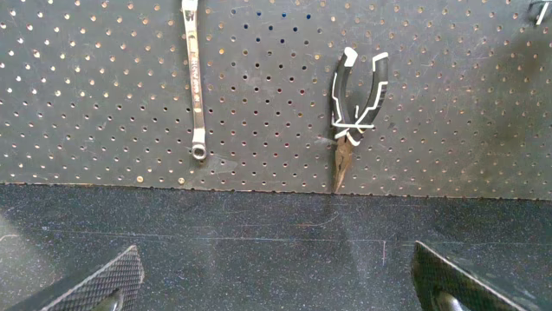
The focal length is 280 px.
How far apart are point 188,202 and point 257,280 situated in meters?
0.134

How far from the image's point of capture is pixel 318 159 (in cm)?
35.2

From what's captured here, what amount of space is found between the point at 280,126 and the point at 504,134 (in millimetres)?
278

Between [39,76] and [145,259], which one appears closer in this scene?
[145,259]

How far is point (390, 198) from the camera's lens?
370 mm

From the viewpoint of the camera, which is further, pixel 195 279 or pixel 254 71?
pixel 254 71

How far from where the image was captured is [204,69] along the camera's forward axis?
0.305 meters

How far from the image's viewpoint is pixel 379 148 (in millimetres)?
350

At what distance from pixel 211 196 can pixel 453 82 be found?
315 mm

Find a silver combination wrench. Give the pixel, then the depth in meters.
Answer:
(197,86), 0.300 meters

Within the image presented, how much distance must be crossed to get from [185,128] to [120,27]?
12.2 centimetres

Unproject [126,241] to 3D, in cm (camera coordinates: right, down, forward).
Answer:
(-15.3, 8.8, 28.1)

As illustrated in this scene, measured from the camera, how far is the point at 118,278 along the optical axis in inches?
3.40

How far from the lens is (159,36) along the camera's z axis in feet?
0.951

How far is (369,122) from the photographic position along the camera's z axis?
0.987ft

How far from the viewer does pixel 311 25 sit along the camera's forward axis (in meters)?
0.293

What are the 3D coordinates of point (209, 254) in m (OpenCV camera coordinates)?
(-0.066, 0.097, 0.275)

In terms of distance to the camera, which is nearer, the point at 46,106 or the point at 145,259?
the point at 145,259
